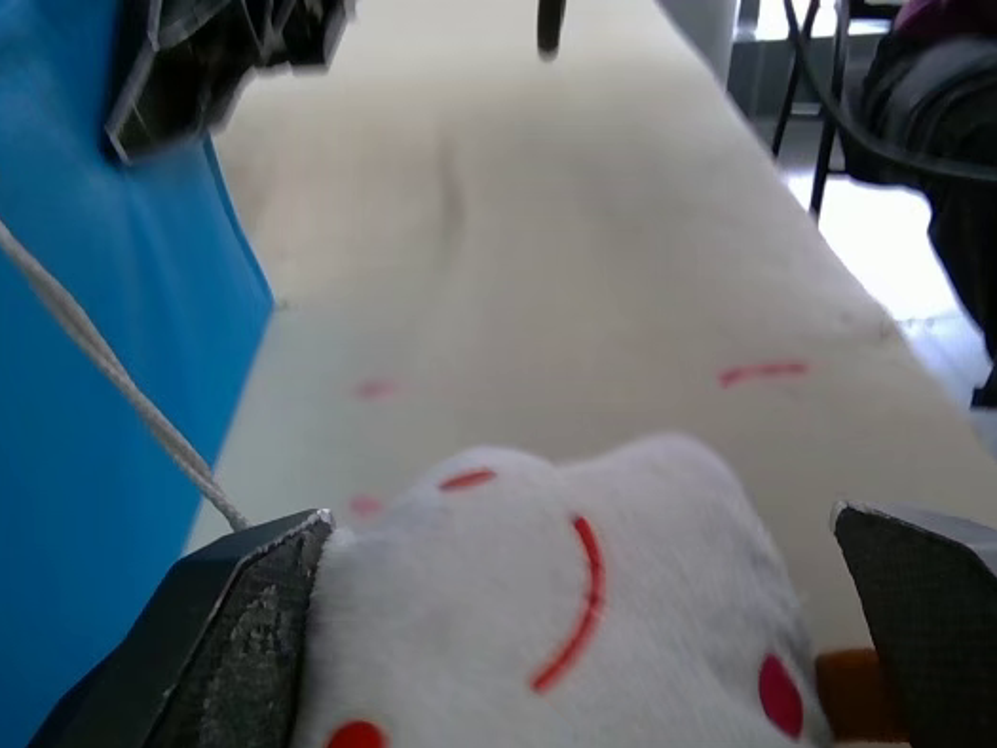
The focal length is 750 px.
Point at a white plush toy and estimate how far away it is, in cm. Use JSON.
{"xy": [559, 712], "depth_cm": 6.9}
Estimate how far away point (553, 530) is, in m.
0.085
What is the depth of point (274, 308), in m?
0.200
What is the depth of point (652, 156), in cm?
25.3
